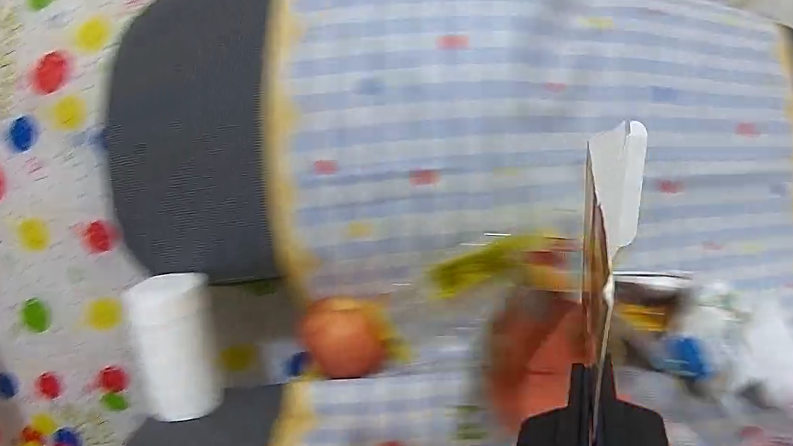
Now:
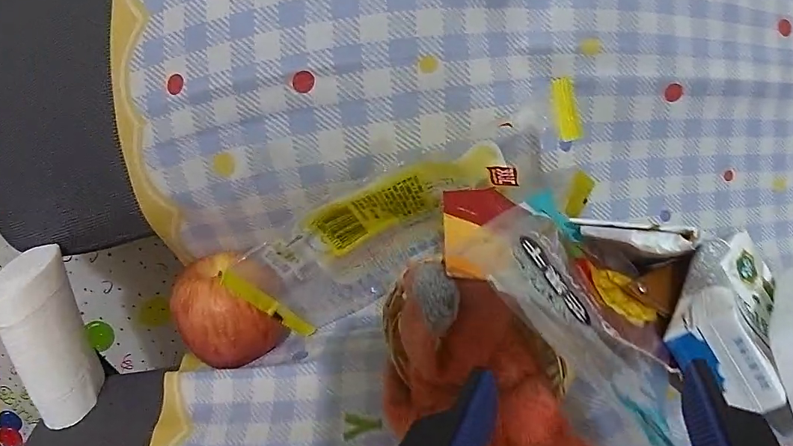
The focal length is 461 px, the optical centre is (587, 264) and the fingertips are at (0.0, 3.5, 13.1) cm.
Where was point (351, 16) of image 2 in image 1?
[455, 135]
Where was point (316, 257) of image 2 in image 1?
[429, 298]
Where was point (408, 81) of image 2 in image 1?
[495, 182]
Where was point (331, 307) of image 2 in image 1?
[433, 337]
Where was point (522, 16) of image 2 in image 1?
[567, 138]
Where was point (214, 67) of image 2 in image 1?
[356, 160]
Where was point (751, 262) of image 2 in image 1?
[728, 298]
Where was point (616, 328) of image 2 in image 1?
[639, 342]
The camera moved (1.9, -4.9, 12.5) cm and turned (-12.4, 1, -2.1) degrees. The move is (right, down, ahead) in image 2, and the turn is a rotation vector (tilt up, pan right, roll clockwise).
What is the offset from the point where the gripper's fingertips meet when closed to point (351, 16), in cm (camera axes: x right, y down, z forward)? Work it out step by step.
Match in image 1: (455, 135)
Lens distortion: too large to triangulate
Estimated depth ≈ 19.2 cm
Right of the camera ≈ -12.3 cm
Down from the camera ≈ -12.9 cm
From the fingertips = (right, down, depth) - fingertips = (-12.3, -12.9, 19.2) - (0.0, 3.5, 13.1) = (-12.3, -16.4, 6.1) cm
Would closing now pinch that exact spot? no
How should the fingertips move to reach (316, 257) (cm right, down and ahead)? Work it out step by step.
Match in image 1: (429, 298)
Lens distortion: too large to triangulate
Estimated depth ≈ 22.9 cm
Right of the camera ≈ -15.4 cm
Down from the camera ≈ -0.4 cm
From the fingertips = (right, down, depth) - fingertips = (-15.4, -0.4, 22.9) - (0.0, 3.5, 13.1) = (-15.4, -3.9, 9.8) cm
Would closing now pinch that exact spot? no
